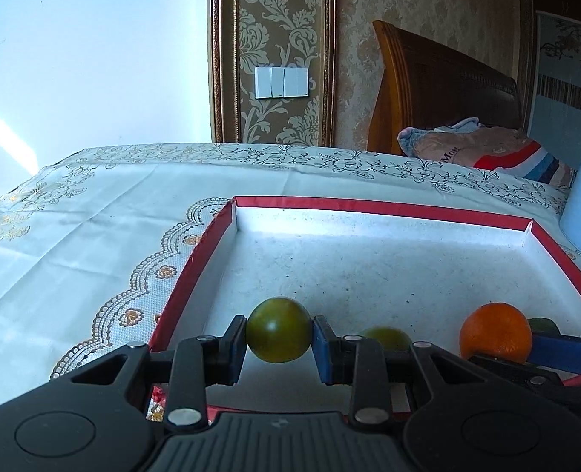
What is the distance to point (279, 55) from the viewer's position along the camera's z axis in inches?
31.15

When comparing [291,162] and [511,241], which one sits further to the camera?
[291,162]

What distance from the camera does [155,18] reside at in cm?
60.2

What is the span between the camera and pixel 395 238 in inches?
11.29

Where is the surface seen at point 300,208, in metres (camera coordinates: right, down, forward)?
(0.009, -0.024, 0.281)

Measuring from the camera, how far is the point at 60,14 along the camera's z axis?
0.47m

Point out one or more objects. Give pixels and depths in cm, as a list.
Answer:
- floral tablecloth (70, 236): 28.0 cm
- green tomato (279, 335): 13.5 cm
- red-rimmed tray (193, 278): 19.7 cm

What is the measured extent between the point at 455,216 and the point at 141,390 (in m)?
0.29

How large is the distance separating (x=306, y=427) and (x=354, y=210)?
23.9 cm

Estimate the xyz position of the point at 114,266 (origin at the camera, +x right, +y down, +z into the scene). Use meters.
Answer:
(-0.151, 0.025, 0.243)

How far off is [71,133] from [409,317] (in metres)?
0.83

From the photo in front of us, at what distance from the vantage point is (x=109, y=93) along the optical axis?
645mm

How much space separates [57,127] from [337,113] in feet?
2.92

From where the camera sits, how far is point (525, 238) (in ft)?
0.91

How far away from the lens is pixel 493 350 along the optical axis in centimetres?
13.0

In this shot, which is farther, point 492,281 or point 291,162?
point 291,162

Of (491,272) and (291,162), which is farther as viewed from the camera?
(291,162)

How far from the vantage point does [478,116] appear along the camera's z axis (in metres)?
1.46
